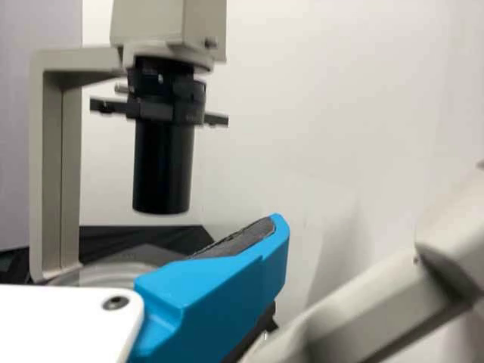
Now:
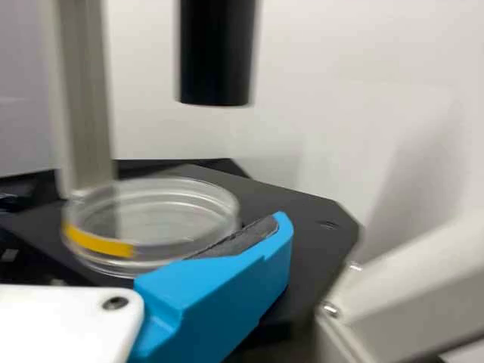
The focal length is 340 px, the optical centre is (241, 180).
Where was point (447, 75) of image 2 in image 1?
[354, 178]
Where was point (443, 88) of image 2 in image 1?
[352, 187]
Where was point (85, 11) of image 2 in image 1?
[72, 128]
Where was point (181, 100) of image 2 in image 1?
[137, 208]
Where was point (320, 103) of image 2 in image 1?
[272, 185]
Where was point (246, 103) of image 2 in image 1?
[186, 209]
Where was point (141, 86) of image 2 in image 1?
[119, 158]
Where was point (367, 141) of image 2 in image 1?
[305, 223]
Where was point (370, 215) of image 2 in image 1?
[310, 289]
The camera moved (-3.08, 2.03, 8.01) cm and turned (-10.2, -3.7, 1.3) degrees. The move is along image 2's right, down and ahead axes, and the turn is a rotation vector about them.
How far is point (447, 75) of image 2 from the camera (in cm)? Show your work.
In image 1: (354, 178)
Lens distortion: small
Corrected for the turn = (354, 178) rotated by (10.2, 3.7, -1.3) degrees = (381, 113)
Parallax in x = 381 − 447 = -66 px
Pixels from centre = 381 − 241 = 140 px
Depth = (focal length × move right − pixels from centre × move ahead) ÷ parallax = (340 × (-3.08) − 140 × 8.01) ÷ (-66) = (-1047.2 − 1121.4) ÷ (-66) = -2168.6 ÷ (-66) = 32.9 cm
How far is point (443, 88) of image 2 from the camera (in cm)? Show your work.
In image 1: (352, 187)
Lens distortion: small
Corrected for the turn = (352, 187) rotated by (10.2, 3.7, -1.3) degrees = (378, 123)
Parallax in x = 378 − 443 = -65 px
Pixels from centre = 378 − 241 = 137 px
Depth = (focal length × move right − pixels from centre × move ahead) ÷ parallax = (340 × (-3.08) − 137 × 8.01) ÷ (-65) = (-1047.2 − 1097.37) ÷ (-65) = -2144.57 ÷ (-65) = 33.0 cm
